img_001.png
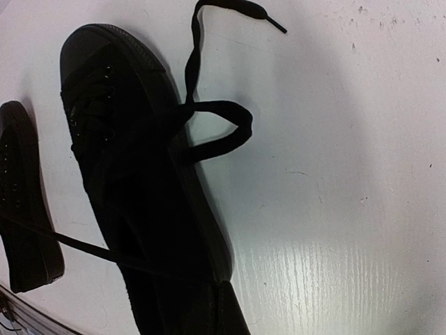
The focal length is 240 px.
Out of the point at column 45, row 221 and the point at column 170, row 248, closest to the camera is the point at column 170, row 248.
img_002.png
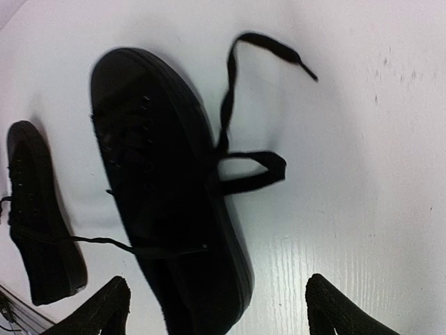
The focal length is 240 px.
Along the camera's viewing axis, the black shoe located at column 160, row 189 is 6.2in out.
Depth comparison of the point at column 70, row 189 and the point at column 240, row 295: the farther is the point at column 70, row 189.
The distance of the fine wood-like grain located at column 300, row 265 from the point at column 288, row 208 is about 1.8in.
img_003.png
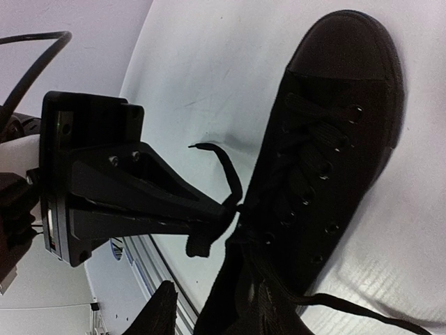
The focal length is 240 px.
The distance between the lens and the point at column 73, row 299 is 53.1in.
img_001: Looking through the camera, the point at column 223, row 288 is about 3.3in away.
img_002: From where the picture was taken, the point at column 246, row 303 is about 6.4in away.
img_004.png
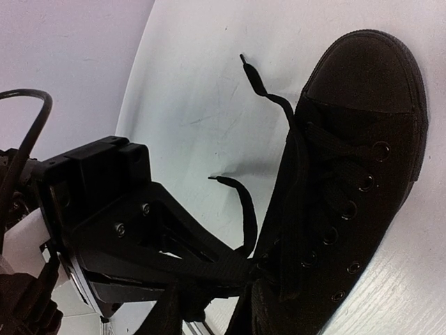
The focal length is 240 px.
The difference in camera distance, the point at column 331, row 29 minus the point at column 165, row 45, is -9.1in.
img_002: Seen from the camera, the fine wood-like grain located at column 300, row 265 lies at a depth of 6.5in.
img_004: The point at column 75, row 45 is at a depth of 17.1in.
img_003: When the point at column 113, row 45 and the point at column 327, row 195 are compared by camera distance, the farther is the point at column 113, row 45.
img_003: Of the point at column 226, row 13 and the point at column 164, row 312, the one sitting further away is the point at column 226, row 13.
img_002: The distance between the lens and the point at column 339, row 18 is 6.0in.
